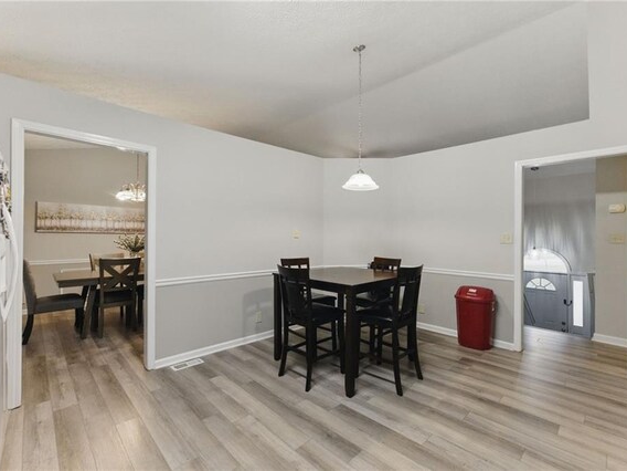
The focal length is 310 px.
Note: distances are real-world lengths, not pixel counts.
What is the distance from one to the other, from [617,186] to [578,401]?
259 cm

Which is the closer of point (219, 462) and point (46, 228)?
point (219, 462)

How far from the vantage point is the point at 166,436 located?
78.8 inches

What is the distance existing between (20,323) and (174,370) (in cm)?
120

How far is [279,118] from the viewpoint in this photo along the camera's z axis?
13.8 ft

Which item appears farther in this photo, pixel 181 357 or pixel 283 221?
pixel 283 221

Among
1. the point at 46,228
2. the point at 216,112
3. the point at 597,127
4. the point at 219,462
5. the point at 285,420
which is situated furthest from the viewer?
the point at 46,228

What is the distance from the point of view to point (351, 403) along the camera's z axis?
7.73ft

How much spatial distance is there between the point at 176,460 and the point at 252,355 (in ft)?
4.97

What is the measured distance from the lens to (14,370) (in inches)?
92.2

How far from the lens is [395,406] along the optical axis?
90.1 inches

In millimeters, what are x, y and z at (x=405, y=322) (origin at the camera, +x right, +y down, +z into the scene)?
(782, 731, 2626)

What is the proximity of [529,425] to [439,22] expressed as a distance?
2.85 metres

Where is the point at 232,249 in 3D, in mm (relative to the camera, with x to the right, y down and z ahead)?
(-905, 155, 3559)

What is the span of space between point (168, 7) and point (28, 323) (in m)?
3.68

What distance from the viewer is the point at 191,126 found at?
127 inches

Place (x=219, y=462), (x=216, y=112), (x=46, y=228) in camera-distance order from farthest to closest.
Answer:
(x=46, y=228)
(x=216, y=112)
(x=219, y=462)

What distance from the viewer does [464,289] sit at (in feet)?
11.6

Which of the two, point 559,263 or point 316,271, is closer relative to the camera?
point 316,271

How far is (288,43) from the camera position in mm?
2490

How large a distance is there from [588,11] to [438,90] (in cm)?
129

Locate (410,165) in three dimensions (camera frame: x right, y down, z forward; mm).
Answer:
(1332, -962, 4271)

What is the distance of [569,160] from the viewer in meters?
2.97
